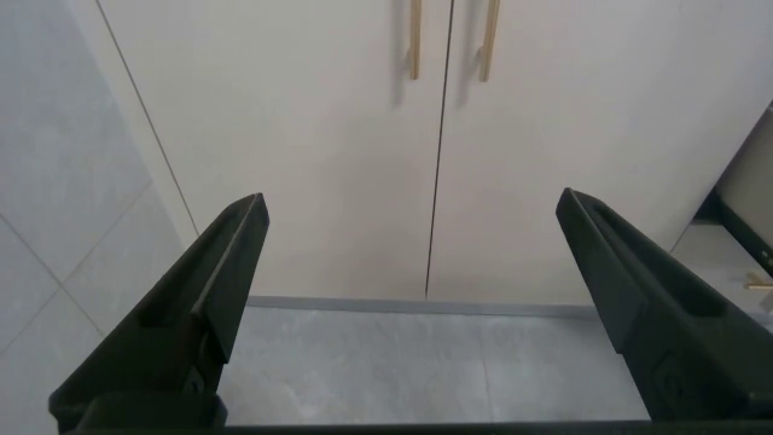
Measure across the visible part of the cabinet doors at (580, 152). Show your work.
True size: about 39.4 cm
Edge pixels: (442, 152), (733, 152)
Apparent size = 733 - 442 = 291 px
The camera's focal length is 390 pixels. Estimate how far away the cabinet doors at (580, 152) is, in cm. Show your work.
Distance = focal length * true size / apparent size = 390 * 39.4 / 291 = 52.8 cm
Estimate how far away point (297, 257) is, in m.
0.71
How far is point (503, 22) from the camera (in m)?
0.43
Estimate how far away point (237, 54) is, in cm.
47.4
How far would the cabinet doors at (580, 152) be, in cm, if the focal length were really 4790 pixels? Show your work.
Distance = focal length * true size / apparent size = 4790 * 39.4 / 291 = 648.5 cm
